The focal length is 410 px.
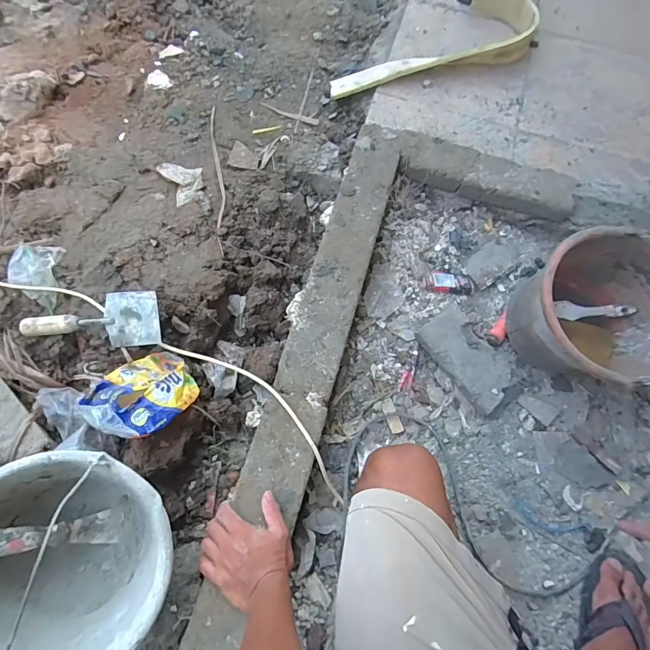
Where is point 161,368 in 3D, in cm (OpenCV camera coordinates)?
(-29.5, 7.8, 73.7)

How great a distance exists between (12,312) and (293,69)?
89.7 cm

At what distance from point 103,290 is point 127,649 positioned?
21.98 inches

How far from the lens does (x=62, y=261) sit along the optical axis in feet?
2.665

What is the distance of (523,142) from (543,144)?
46 mm

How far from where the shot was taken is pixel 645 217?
921 mm

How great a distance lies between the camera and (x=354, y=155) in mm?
861

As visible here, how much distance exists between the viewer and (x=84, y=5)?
1082 mm

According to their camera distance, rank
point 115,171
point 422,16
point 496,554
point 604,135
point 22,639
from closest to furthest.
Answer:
point 22,639, point 496,554, point 115,171, point 604,135, point 422,16

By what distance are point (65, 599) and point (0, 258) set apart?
2.078ft

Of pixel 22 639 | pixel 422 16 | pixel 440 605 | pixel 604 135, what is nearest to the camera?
pixel 440 605

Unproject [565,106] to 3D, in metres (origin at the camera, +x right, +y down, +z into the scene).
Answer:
(0.610, -0.555, 1.062)

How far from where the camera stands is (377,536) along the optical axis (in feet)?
1.597

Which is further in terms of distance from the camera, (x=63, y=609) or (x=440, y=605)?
(x=63, y=609)

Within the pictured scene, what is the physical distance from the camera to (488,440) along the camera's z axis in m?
0.778

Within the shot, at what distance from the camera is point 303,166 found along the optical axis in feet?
3.216

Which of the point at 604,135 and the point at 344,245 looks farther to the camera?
the point at 604,135

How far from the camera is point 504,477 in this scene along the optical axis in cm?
75.4

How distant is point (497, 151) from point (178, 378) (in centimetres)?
89.1

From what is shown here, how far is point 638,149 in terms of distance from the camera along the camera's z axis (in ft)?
3.347

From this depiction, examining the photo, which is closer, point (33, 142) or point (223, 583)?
point (223, 583)

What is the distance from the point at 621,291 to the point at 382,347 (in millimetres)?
460

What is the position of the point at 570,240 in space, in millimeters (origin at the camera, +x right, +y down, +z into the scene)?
(395, -136, 680)
